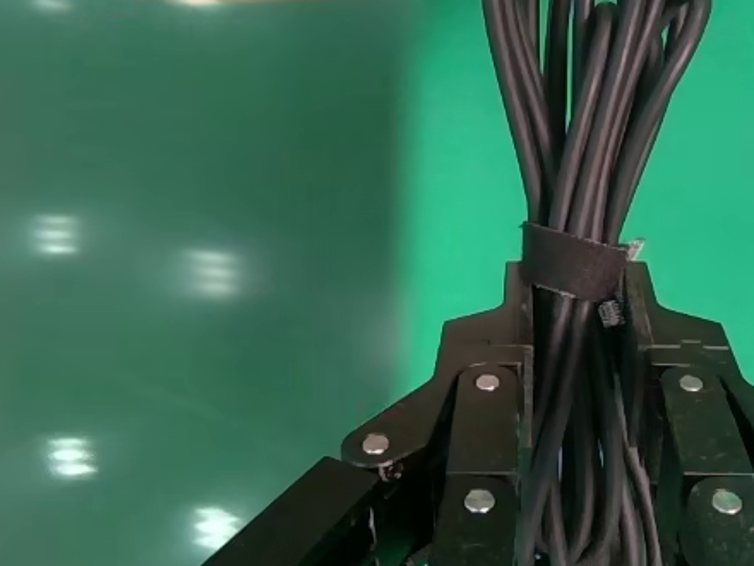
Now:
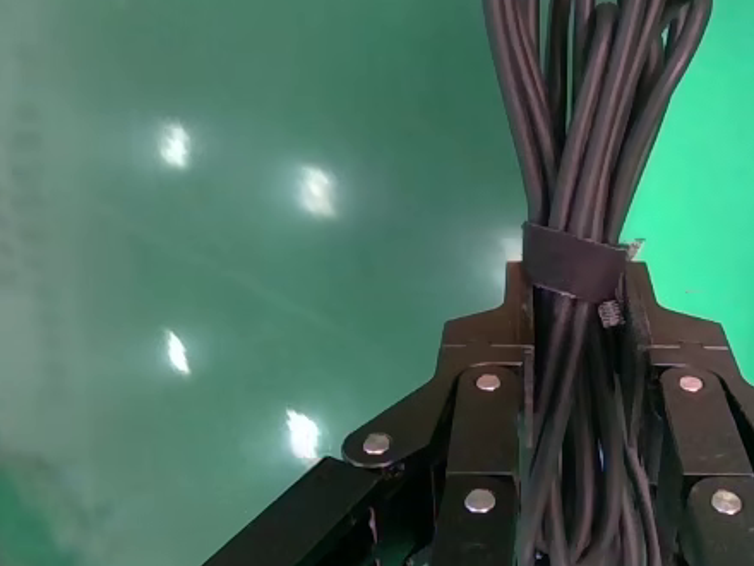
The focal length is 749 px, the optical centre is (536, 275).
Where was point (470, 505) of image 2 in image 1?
on the gripper
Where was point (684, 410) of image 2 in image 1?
on the gripper
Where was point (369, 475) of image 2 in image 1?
on the gripper
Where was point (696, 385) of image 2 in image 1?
on the gripper
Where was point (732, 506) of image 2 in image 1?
on the gripper
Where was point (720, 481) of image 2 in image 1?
on the gripper
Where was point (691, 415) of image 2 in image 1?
on the gripper
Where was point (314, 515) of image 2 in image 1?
on the gripper
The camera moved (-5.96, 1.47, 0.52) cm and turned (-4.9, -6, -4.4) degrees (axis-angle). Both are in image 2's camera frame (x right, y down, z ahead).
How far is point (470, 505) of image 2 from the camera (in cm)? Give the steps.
Match in image 1: it moves with the camera, so can't triangulate
Depth ≈ 9.4 cm
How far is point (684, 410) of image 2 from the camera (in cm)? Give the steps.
Match in image 1: it moves with the camera, so can't triangulate
Depth ≈ 11.4 cm
